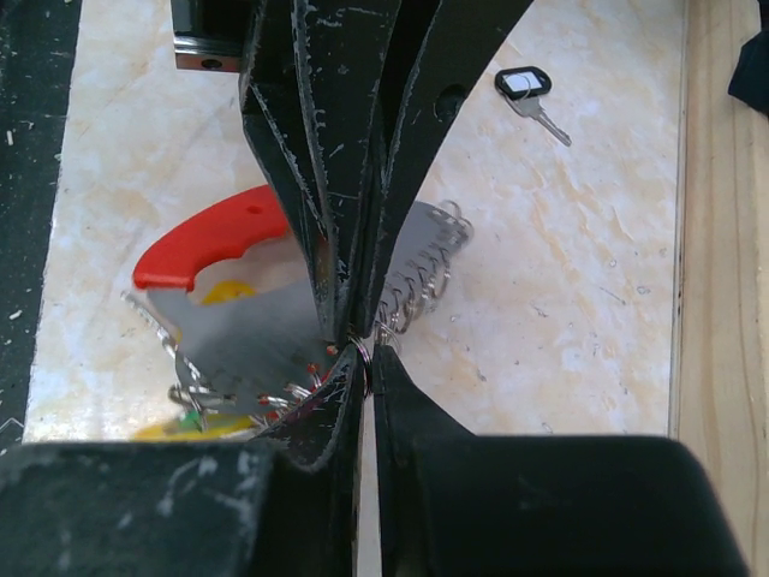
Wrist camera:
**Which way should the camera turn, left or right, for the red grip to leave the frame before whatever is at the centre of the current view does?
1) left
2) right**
2

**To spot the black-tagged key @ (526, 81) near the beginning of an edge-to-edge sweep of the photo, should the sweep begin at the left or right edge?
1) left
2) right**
2

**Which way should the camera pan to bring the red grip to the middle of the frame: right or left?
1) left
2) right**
1

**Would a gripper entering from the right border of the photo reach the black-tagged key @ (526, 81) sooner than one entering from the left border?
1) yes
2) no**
1

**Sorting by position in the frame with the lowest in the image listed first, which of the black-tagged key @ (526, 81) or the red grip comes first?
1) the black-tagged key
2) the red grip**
2

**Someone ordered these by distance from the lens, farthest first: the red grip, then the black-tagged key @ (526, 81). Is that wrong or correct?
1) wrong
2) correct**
1

